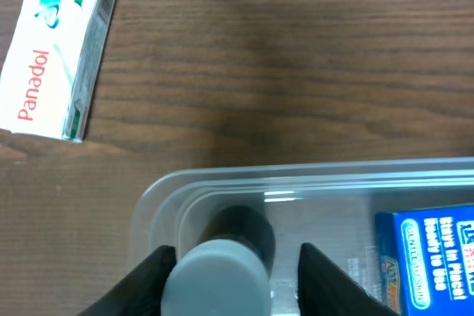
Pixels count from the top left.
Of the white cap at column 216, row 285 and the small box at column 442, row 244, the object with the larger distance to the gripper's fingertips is the small box.
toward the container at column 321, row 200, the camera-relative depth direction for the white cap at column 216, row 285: farther
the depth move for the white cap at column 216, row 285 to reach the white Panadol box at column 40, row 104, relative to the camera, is farther
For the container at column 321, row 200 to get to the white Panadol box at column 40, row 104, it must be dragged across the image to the left.
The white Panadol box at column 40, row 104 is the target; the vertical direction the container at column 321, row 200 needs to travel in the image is up.
